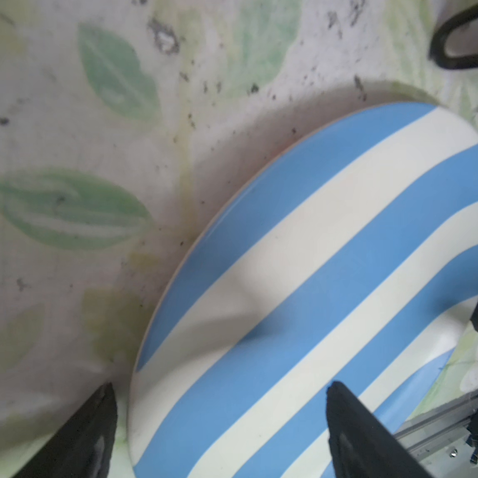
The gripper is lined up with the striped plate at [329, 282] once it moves 4 centimetres to the right and 2 centimetres up.
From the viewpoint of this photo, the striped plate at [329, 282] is 11 centimetres away.
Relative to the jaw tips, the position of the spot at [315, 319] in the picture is higher.
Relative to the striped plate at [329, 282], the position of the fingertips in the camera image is lower.
